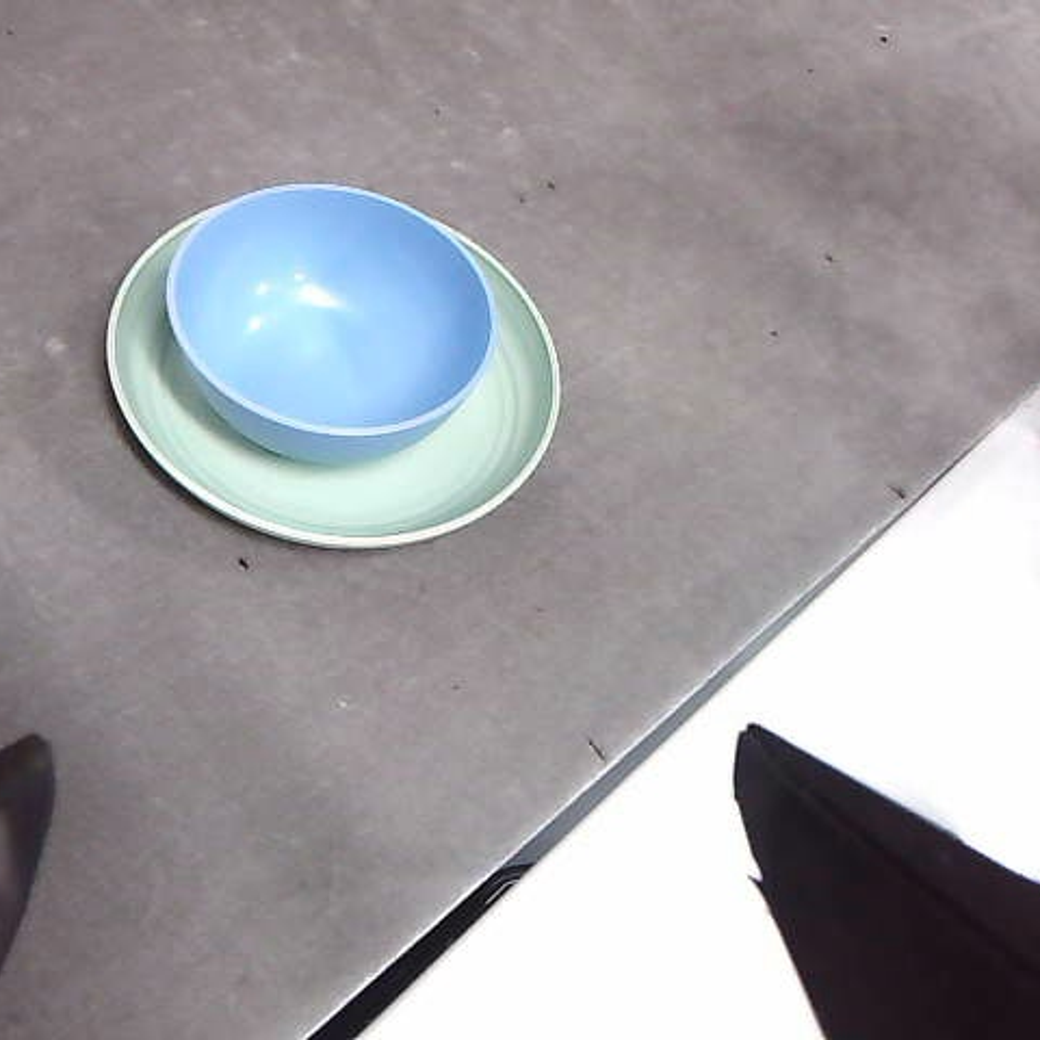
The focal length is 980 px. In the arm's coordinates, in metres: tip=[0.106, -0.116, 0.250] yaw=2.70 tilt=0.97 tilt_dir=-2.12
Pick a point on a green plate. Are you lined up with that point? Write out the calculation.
Green plate: pixel (408, 497)
Spot straight below the gripper: (294, 1031)
Error right in the picture ≈ 0.037 m
Error up in the picture ≈ 0.205 m
Picture right, in the arm's axes = (cos(yaw), sin(yaw)) = (cos(2.70), sin(2.70)) = (-0.904, 0.427)
Picture up, in the arm's axes = (-sin(yaw), cos(yaw)) = (-0.427, -0.904)
Move = error right × picture right + error up × picture up = 0.037 × (-0.904, 0.427) + 0.205 × (-0.427, -0.904) = (-0.121, -0.170) m
New position = tip + move = (0.106, -0.116) + (-0.121, -0.170) = (-0.015, -0.286) m
Length of the move = √((-0.121)² + (-0.170)²) = 0.209 m
Lined up (within 0.02 m)? 0.209 ≥ 0.02, so no
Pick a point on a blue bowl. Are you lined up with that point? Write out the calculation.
Blue bowl: pixel (330, 315)
Spot straight below the gripper: (294, 1031)
Error right in the picture ≈ -0.002 m
Error up in the picture ≈ 0.298 m
Picture right, in the arm's axes = (cos(yaw), sin(yaw)) = (cos(2.70), sin(2.70)) = (-0.904, 0.427)
Picture up, in the arm's axes = (-sin(yaw), cos(yaw)) = (-0.427, -0.904)
Move = error right × picture right + error up × picture up = -0.002 × (-0.904, 0.427) + 0.298 × (-0.427, -0.904) = (-0.125, -0.270) m
New position = tip + move = (0.106, -0.116) + (-0.125, -0.270) = (-0.019, -0.386) m
Length of the move = √((-0.125)² + (-0.270)²) = 0.298 m
Lined up (within 0.02 m)? 0.298 ≥ 0.02, so no
